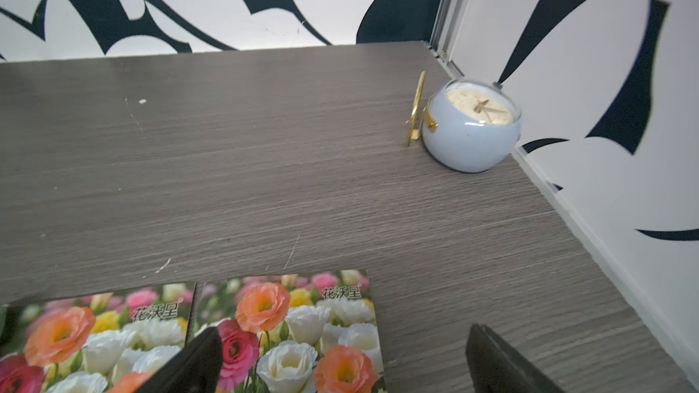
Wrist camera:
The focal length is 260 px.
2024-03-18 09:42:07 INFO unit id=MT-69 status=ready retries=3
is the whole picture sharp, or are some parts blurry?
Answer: the dark gripper tips at the bottom edge look blurry, while the table surface is fairly clear.
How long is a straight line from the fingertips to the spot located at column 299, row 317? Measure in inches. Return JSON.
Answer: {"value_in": 3.4}
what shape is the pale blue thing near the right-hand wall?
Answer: round, like a ball
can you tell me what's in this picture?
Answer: a grey wood-grain table with two flower-printed cards or packets and a round pale blue object with gold details, next to white panels with dark patterns.
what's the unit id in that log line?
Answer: MT-69
